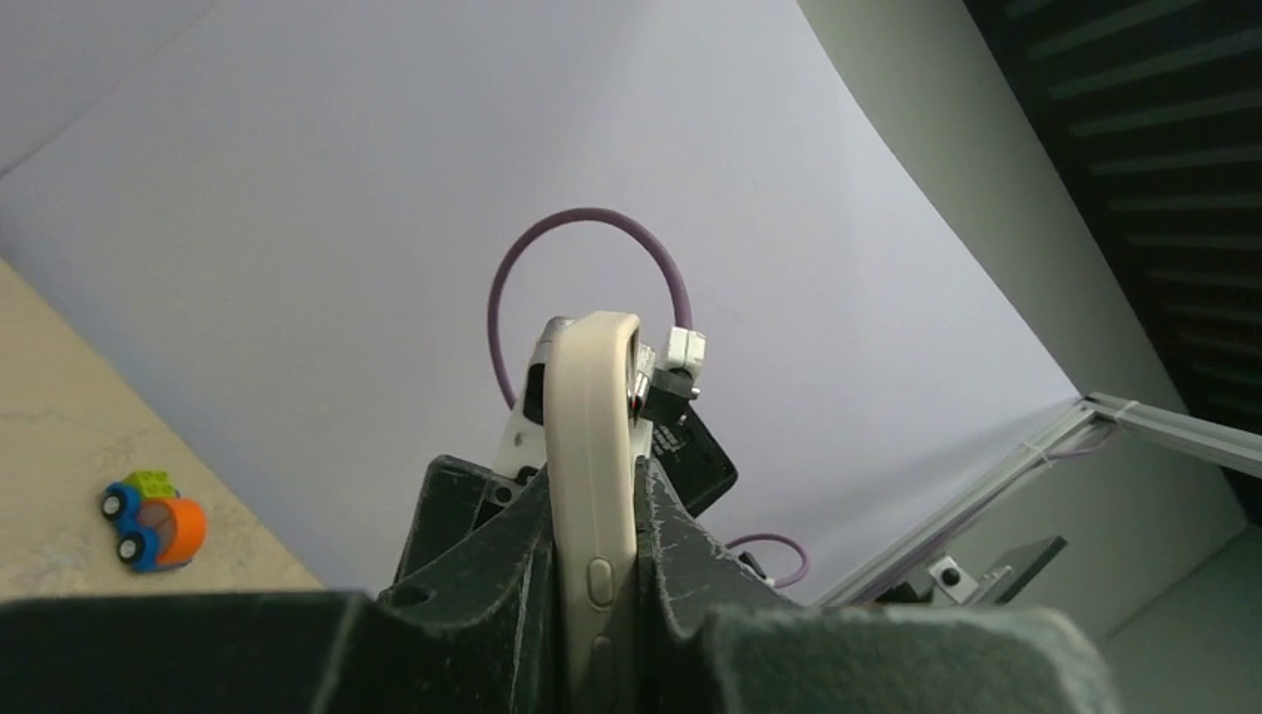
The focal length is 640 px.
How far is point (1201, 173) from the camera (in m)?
1.909
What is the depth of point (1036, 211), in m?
2.271
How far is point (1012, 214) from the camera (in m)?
2.256
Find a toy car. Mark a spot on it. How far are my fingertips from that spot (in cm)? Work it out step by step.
Where the fingertips would meet: pixel (606, 467), depth ≈ 14.8 cm
Toy car: pixel (159, 519), depth ≈ 59.2 cm
Forward = object depth - fingertip depth = 59.2 - 14.8 = 44.4 cm
Right of the fingertips ≈ -44.2 cm
Down from the fingertips ≈ 12.3 cm
Distance = √(forward² + right² + down²) = √(44.4² + (-44.2)² + 12.3²) = 63.8 cm
